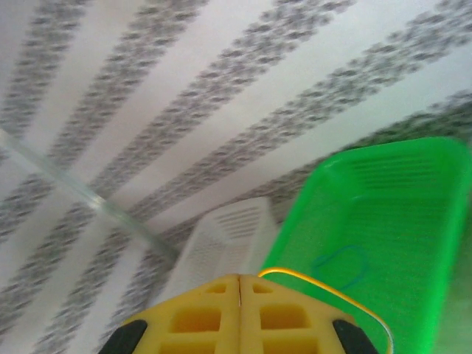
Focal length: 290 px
Input: How far is the green basket at (x=391, y=213) away from the point at (x=48, y=260) in centimeters? Leave out the unit.
Output: 81.1
Input: is the point at (x=169, y=254) nearer to camera compared to the point at (x=264, y=36)
Return a boolean.
Output: False
Input: Is the green basket at (x=391, y=213) nearer the camera than the point at (x=48, y=260) is? Return a boolean.
Output: True
Input: What depth does the camera see the point at (x=421, y=211) at in centimeters? Leave out the unit.
Output: 45.1
Input: Based on this photo, what's the distance between the point at (x=264, y=36) and the point at (x=24, y=19) in centimeters? Leave out the unit.
Output: 44.3
Input: At what distance from the camera does the point at (x=342, y=158) appear in centimeters? Leave out the unit.
Output: 53.0
Input: If I'm looking through this camera, how far away is the point at (x=24, y=19) in centimeters? Leave out the unit.
Output: 52.2
